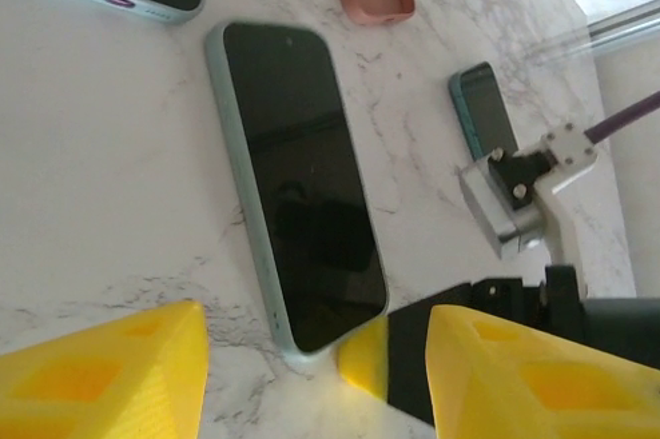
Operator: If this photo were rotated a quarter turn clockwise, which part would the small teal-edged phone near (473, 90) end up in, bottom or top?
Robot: bottom
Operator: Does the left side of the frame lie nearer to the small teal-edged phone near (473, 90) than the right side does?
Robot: no
